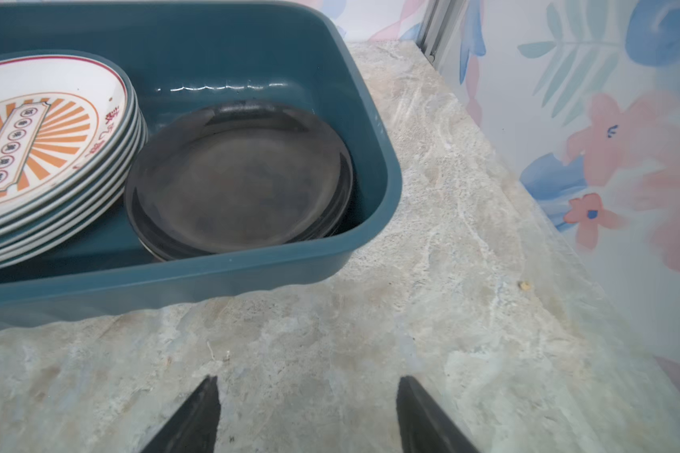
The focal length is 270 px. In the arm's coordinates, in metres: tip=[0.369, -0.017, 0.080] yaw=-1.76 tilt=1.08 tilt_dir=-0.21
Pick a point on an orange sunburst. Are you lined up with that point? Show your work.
Orange sunburst: pixel (66, 132)
Spot straight below the gripper: (301, 411)
Error right in the image ≈ -0.188 m
Error up in the image ≈ 0.167 m
Image right, in the arm's axes = (cos(yaw), sin(yaw)) = (cos(-1.76), sin(-1.76)) = (-0.188, -0.982)
Image up, in the arm's axes = (-sin(yaw), cos(yaw)) = (0.982, -0.188)
Move = error right × image right + error up × image up = -0.188 × (-0.188, -0.982) + 0.167 × (0.982, -0.188) = (0.199, 0.153) m
Goal = tip + move = (0.369, -0.017) + (0.199, 0.153) = (0.568, 0.136) m
Length of the move = √(0.199² + 0.153²) = 0.251 m
Lined up (within 0.02 m)? 0.251 ≥ 0.02, so no
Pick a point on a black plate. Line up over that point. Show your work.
Black plate: pixel (241, 177)
Spot straight below the gripper: (301, 411)
Error right in the image ≈ -0.050 m
Error up in the image ≈ 0.140 m
Image right, in the arm's axes = (cos(yaw), sin(yaw)) = (cos(-1.76), sin(-1.76)) = (-0.188, -0.982)
Image up, in the arm's axes = (-sin(yaw), cos(yaw)) = (0.982, -0.188)
Move = error right × image right + error up × image up = -0.050 × (-0.188, -0.982) + 0.140 × (0.982, -0.188) = (0.147, 0.023) m
Goal = tip + move = (0.369, -0.017) + (0.147, 0.023) = (0.516, 0.006) m
Length of the move = √(0.147² + 0.023²) = 0.149 m
Lined up before moving (within 0.02 m)? 0.149 ≥ 0.02, so no
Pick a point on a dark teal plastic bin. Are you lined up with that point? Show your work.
Dark teal plastic bin: pixel (199, 54)
Spot straight below the gripper: (301, 411)
Error right in the image ≈ -0.107 m
Error up in the image ≈ 0.272 m
Image right, in the arm's axes = (cos(yaw), sin(yaw)) = (cos(-1.76), sin(-1.76)) = (-0.188, -0.982)
Image up, in the arm's axes = (-sin(yaw), cos(yaw)) = (0.982, -0.188)
Move = error right × image right + error up × image up = -0.107 × (-0.188, -0.982) + 0.272 × (0.982, -0.188) = (0.287, 0.054) m
Goal = tip + move = (0.369, -0.017) + (0.287, 0.054) = (0.656, 0.037) m
Length of the move = √(0.287² + 0.054²) = 0.292 m
Lined up (within 0.02 m)? 0.292 ≥ 0.02, so no
